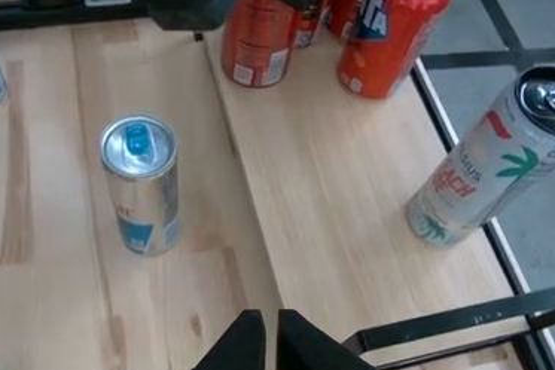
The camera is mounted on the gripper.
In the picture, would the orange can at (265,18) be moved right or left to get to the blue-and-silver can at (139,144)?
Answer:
left
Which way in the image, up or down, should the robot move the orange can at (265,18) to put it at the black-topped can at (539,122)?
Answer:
down
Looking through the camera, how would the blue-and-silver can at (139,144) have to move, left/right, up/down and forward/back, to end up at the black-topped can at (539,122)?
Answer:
9.5 in right, 0.1 in up, 1.8 in back
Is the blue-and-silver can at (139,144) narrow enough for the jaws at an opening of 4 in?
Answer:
yes
